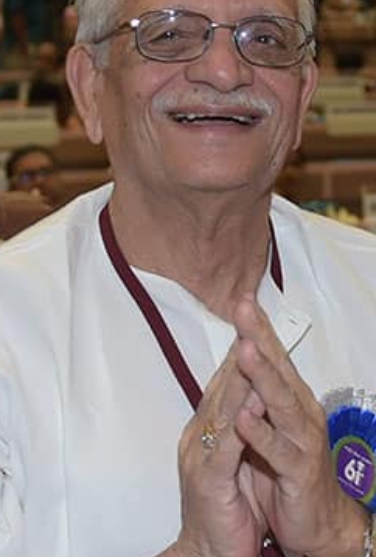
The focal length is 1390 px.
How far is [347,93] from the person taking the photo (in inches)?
297

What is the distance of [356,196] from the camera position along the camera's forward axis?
17.8 feet

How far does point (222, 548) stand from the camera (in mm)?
1103

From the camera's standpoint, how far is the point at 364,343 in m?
1.41

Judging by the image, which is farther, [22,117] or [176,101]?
[22,117]

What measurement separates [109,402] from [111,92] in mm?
309

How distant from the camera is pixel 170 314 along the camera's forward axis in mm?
1364

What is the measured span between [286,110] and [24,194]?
85 cm

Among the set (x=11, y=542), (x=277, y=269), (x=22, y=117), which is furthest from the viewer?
(x=22, y=117)

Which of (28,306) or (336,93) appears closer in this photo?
(28,306)

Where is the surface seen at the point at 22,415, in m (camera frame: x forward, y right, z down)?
(1.24, -0.15, 0.12)

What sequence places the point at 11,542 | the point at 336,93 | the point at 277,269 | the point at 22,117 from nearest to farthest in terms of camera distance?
the point at 11,542 < the point at 277,269 < the point at 22,117 < the point at 336,93

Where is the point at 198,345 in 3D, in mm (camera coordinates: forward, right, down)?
(1358, 10, 65)

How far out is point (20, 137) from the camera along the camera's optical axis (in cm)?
578

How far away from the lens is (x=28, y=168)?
14.7 ft

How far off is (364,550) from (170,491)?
0.19 meters

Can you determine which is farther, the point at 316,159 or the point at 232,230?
the point at 316,159

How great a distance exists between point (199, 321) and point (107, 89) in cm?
25

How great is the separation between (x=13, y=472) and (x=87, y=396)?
0.32ft

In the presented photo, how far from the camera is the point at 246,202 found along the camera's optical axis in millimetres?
1336

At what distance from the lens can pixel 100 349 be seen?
1317 mm

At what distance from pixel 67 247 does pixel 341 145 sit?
17.9 feet

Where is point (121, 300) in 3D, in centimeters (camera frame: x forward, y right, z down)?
(136, -6, 2)
